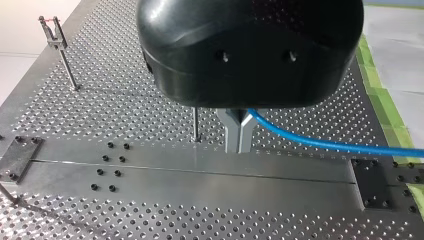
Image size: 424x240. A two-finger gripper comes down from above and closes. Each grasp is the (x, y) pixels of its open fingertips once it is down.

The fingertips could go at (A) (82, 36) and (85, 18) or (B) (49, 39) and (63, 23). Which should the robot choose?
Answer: B

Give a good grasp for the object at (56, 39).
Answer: [[38, 34], [67, 27]]

